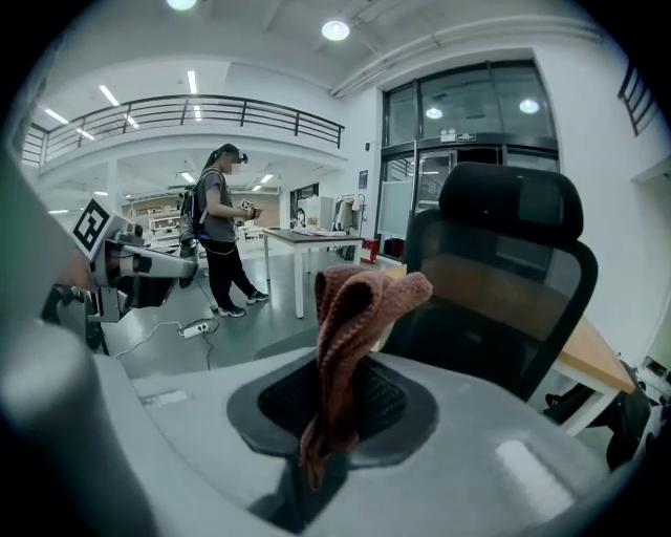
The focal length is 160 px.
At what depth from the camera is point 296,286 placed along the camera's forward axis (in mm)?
1341

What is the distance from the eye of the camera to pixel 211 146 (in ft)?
6.704

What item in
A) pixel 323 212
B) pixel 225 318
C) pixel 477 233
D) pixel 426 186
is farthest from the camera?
pixel 323 212

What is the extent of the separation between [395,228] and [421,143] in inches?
72.45

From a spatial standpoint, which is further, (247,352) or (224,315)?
(224,315)

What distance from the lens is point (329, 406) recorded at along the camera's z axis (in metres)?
0.088

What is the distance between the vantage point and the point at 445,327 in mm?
351

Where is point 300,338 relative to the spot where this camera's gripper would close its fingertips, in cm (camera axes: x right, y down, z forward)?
(-7.2, 9.2, 21.8)

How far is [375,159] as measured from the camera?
3.051 m

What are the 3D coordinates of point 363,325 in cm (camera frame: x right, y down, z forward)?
(1.3, 2.8, 7.8)

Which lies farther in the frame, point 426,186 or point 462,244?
point 426,186

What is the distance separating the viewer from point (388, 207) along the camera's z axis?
11.102 ft

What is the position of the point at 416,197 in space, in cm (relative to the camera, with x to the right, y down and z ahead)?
(159.5, -147.2, 281.5)

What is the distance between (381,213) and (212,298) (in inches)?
143.09

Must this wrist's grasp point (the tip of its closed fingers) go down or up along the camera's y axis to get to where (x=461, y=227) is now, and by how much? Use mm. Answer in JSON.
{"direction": "up", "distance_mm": 167}

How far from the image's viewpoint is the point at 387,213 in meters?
3.435

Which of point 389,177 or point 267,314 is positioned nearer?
point 267,314

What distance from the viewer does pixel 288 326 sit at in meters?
1.315

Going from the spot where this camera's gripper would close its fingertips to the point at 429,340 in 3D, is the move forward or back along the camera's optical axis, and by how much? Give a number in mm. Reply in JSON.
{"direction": "forward", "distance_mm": 268}

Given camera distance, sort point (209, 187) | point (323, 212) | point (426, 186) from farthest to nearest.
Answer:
point (323, 212)
point (426, 186)
point (209, 187)

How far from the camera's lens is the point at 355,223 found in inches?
142.90

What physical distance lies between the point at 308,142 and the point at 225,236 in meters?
3.240

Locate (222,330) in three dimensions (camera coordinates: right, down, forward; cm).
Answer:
(-97.1, 50.8, 113.6)

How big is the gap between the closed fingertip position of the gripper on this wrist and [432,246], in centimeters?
41.4

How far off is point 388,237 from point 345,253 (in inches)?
44.31

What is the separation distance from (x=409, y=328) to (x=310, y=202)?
15.518ft

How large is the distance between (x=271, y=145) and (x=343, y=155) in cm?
177.6
